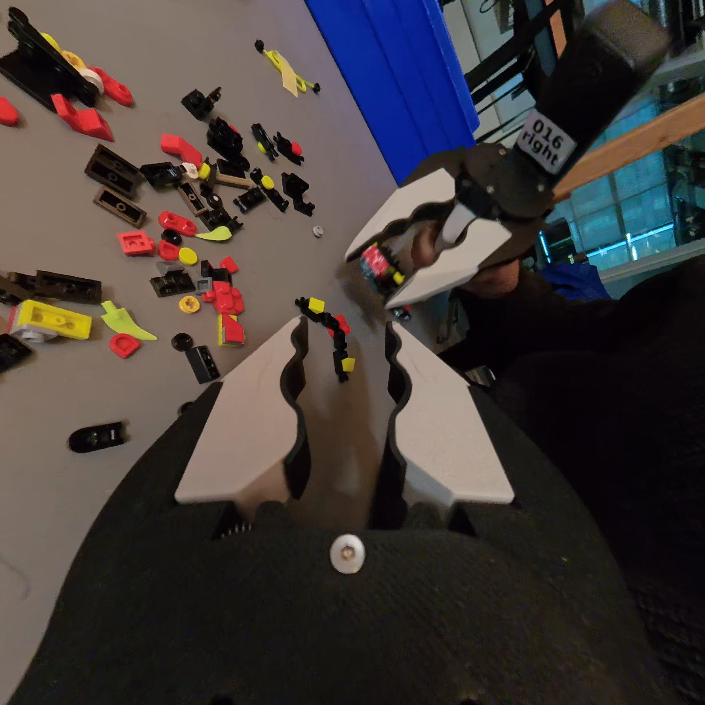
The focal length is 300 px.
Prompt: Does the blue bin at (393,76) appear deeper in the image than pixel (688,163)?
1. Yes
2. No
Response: 2

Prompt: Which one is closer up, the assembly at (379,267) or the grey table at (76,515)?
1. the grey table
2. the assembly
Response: 1

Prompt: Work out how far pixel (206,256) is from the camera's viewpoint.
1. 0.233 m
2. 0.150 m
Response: 2

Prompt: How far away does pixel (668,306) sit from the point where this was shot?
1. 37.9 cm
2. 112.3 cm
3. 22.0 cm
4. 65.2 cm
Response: 3

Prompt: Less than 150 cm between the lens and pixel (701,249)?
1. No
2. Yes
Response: 1

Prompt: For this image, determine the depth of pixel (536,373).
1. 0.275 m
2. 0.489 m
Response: 1

